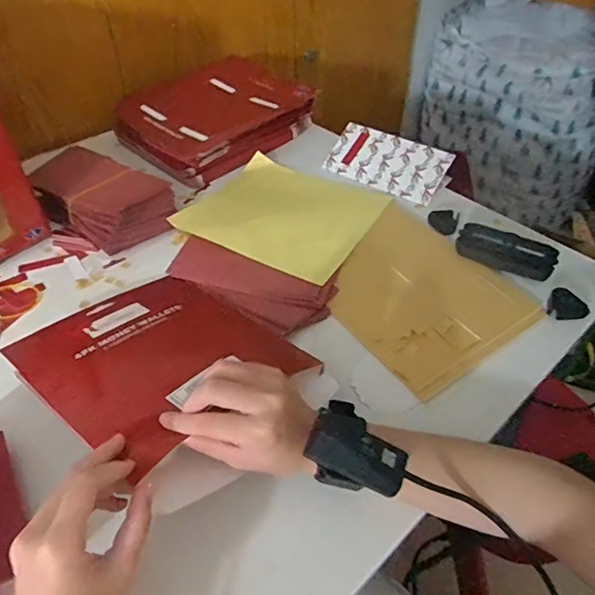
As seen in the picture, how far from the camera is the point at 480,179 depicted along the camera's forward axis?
4.835 ft

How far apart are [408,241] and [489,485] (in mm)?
326

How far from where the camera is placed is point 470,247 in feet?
1.968

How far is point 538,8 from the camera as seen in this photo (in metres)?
1.234

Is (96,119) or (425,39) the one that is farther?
(425,39)

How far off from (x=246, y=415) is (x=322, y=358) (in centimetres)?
18.0

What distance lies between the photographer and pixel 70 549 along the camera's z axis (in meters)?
0.276

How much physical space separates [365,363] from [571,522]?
0.214m

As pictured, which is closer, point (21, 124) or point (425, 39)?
point (21, 124)

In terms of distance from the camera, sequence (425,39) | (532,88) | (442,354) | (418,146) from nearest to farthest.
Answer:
(442,354) < (418,146) < (532,88) < (425,39)

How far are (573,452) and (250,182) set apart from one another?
1.988ft

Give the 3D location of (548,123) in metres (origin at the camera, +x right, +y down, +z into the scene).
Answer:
(0.647, -0.448, 1.293)

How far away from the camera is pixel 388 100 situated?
1552mm

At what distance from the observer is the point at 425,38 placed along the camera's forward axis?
1422 mm

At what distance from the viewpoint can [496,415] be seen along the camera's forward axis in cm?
47.1

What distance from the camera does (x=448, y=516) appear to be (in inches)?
15.23

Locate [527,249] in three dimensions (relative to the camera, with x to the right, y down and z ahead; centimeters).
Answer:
(27.1, -5.7, 59.1)

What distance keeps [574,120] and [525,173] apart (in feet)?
0.627

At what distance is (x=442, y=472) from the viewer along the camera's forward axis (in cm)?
38.2

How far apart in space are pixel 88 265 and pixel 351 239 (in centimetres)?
32.2

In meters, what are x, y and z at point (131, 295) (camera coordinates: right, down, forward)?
(-0.177, -0.002, 0.535)

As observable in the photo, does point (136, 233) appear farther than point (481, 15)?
No

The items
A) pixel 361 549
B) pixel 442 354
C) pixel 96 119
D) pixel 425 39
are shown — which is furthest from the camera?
pixel 425 39
